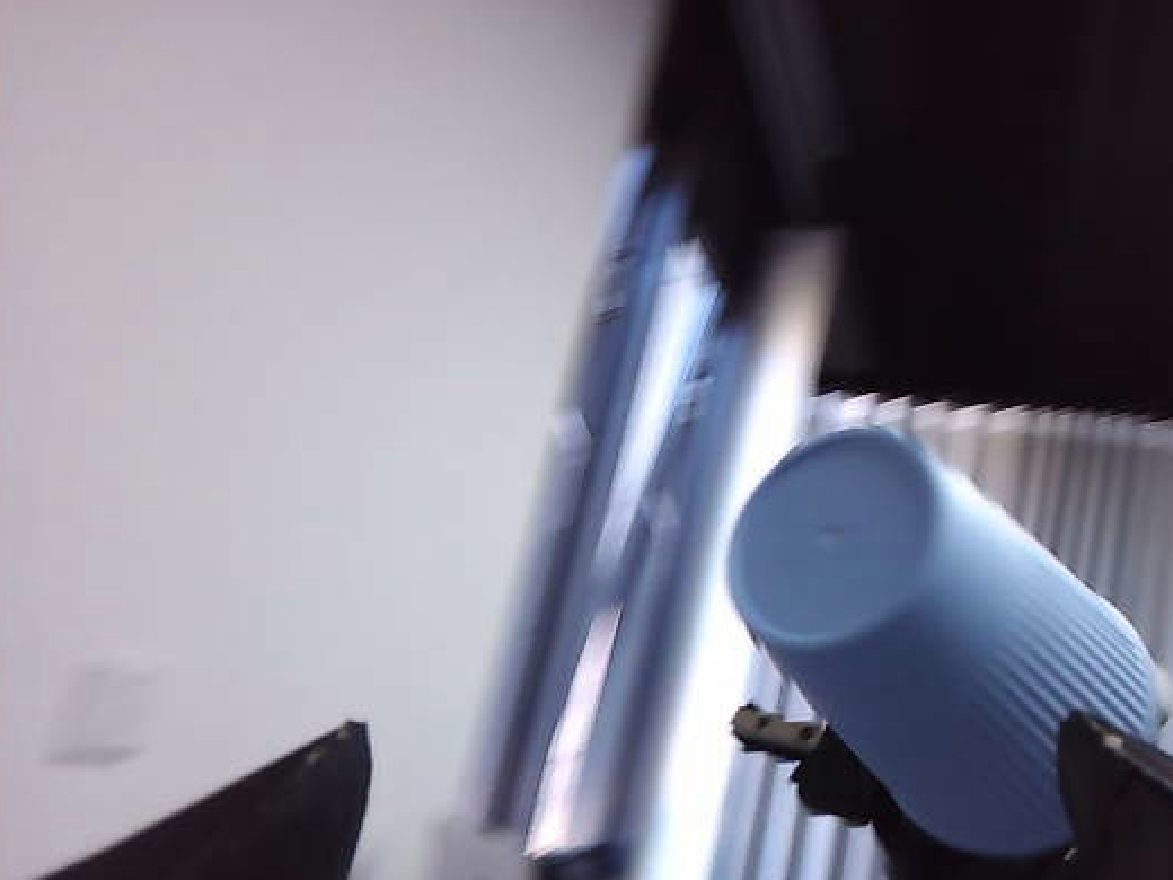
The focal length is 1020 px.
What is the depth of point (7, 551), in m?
0.865
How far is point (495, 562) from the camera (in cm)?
162.2
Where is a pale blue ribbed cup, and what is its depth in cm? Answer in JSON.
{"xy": [928, 626], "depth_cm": 24.5}
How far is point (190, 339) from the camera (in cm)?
98.2
